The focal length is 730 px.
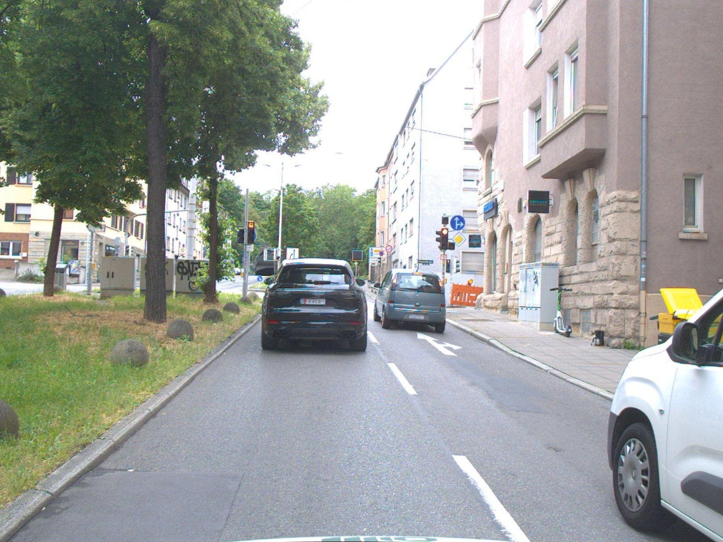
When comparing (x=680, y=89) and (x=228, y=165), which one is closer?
(x=680, y=89)

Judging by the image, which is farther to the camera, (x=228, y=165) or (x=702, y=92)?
(x=228, y=165)

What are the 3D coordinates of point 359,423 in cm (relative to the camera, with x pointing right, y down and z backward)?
(-2, 144, -725)

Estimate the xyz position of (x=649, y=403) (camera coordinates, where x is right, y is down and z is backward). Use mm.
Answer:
(1849, 807, -4742)

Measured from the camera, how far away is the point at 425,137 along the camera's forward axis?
164 feet

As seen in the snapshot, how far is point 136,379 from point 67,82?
7.76 meters

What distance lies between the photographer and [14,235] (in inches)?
2400

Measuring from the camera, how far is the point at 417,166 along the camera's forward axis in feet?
173

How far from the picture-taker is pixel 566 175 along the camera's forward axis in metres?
20.4

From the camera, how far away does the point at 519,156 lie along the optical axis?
83.2ft

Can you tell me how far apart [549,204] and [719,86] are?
5.77m

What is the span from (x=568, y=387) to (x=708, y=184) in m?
8.14

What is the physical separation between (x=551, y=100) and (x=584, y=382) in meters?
11.1

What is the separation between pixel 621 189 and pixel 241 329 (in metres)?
9.10

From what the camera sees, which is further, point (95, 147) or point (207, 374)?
point (95, 147)

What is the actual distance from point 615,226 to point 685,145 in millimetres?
2385

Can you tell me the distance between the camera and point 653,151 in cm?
1674

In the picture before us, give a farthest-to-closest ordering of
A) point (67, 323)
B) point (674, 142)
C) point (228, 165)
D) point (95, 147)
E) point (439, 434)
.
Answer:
1. point (228, 165)
2. point (674, 142)
3. point (95, 147)
4. point (67, 323)
5. point (439, 434)

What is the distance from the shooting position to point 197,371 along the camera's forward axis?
10.00m

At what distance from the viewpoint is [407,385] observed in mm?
9730

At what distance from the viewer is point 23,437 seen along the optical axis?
18.0 ft

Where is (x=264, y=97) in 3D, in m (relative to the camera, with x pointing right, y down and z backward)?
(-1.95, -3.34, -14.63)

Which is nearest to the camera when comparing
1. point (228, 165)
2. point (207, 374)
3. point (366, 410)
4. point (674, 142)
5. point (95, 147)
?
point (366, 410)
